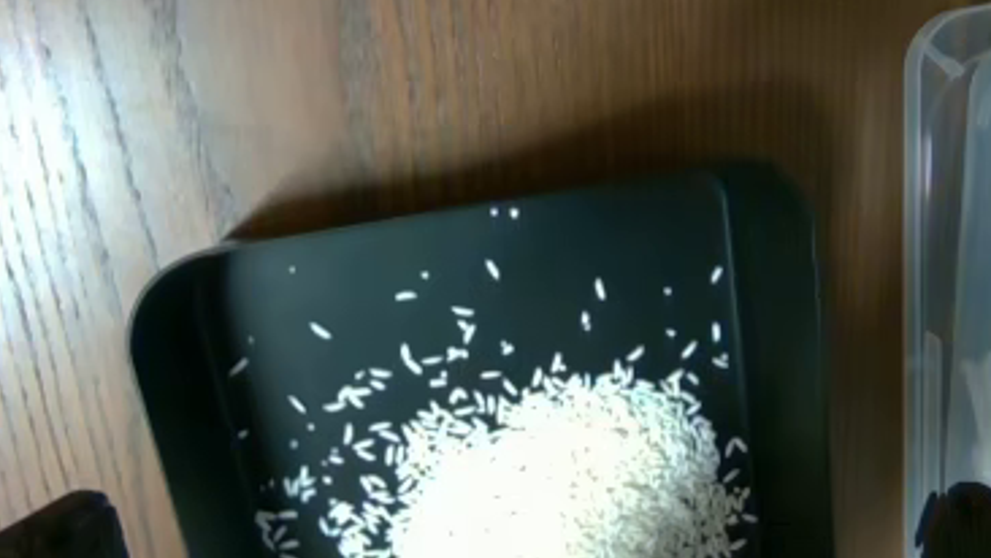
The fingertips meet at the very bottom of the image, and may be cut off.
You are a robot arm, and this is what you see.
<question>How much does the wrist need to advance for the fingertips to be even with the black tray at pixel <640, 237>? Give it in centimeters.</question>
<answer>~17.9 centimeters</answer>
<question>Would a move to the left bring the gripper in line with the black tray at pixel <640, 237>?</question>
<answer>No</answer>
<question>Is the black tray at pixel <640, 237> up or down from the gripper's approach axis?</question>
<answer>Down</answer>
